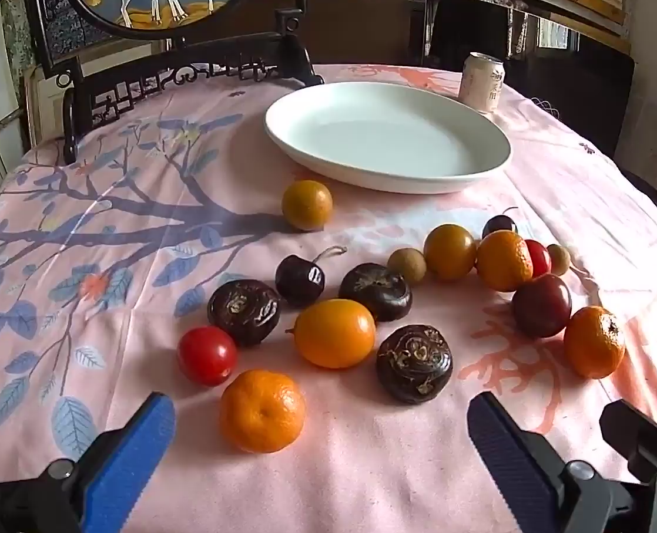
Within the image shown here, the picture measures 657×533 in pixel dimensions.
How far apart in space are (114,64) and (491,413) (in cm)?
139.2

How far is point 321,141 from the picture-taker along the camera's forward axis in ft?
1.18

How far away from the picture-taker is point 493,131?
13.98 inches

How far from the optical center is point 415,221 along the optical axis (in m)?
0.28

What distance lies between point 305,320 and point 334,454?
66mm

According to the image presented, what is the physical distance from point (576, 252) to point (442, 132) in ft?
0.70

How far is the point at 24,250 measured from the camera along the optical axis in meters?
0.25

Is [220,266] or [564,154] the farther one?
[564,154]

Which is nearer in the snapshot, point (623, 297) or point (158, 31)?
point (623, 297)

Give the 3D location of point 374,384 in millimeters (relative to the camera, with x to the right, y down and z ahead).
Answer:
(24, 60, 176)

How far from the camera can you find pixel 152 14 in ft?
1.20

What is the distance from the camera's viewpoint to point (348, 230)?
10.38 inches

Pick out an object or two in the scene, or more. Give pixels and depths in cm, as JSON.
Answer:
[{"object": "dark bumpy fruit", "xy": [414, 363], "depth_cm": 16.5}, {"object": "red tomato", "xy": [207, 354], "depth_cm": 16.1}, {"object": "smooth yellow-orange fruit", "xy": [335, 333], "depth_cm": 16.8}, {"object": "small orange", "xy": [262, 410], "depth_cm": 13.9}, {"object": "pink tablecloth", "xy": [320, 506], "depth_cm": 13.1}]

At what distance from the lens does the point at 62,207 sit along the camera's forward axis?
29.6cm

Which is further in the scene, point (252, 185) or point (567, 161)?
point (567, 161)

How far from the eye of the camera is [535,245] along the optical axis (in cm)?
22.5

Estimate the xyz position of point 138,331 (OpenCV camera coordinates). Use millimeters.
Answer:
(-113, 37, 192)

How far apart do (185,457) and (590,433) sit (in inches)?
8.62
